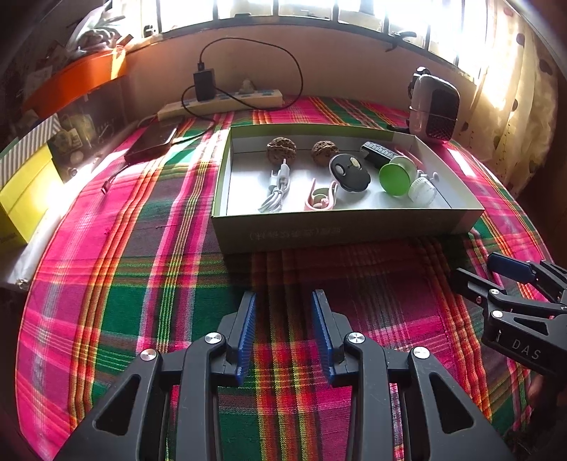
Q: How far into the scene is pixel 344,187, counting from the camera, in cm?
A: around 18.1cm
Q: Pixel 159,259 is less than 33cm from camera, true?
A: yes
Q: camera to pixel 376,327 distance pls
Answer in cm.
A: around 11.7cm
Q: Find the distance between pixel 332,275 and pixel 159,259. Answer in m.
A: around 0.126m
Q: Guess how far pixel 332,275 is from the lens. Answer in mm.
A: around 141mm
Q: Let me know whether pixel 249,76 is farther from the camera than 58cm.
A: no
